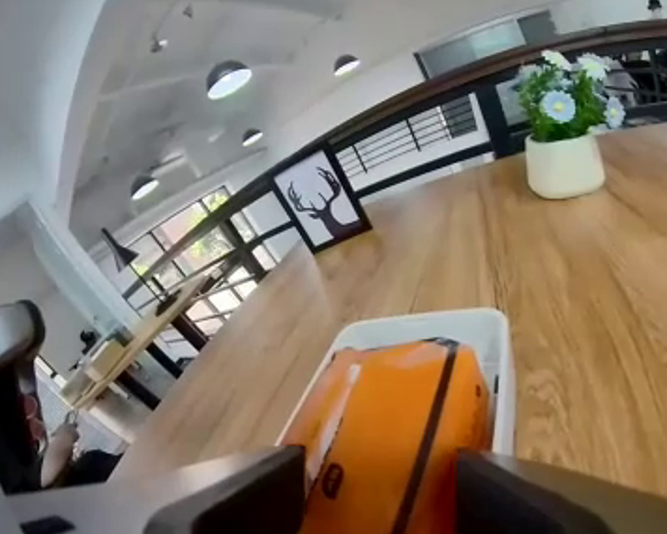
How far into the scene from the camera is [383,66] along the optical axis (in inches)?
214.43

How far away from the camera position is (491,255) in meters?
0.299

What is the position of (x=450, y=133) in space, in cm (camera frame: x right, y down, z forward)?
(240.3, -292.4, 559.3)

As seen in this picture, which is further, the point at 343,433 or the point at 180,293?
the point at 180,293

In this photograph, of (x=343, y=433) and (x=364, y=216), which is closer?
(x=343, y=433)

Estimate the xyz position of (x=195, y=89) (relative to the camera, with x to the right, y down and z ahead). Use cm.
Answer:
(-244.2, -315.6, 455.7)

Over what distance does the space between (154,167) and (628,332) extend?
6343 millimetres

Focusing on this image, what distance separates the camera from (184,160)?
5462mm

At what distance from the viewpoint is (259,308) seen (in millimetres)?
552

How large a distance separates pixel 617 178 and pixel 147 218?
252.76 inches

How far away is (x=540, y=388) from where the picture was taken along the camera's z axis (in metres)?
0.144

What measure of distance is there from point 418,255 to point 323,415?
0.305 m

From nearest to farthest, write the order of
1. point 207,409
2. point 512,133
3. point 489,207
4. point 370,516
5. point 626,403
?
point 370,516 → point 626,403 → point 207,409 → point 489,207 → point 512,133

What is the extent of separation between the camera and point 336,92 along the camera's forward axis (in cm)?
595.2

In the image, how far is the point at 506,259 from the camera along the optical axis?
0.910 feet

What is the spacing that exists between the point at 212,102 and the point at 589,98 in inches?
250.52

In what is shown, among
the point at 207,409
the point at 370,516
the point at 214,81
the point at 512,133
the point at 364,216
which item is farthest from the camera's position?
the point at 214,81

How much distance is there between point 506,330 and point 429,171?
0.848 m

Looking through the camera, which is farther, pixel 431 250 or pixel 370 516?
pixel 431 250

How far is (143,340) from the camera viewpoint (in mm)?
1096

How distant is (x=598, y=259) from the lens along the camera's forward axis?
201mm

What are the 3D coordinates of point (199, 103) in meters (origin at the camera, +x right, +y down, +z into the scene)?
(-2.551, -3.111, 4.989)

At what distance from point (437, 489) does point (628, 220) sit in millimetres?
347
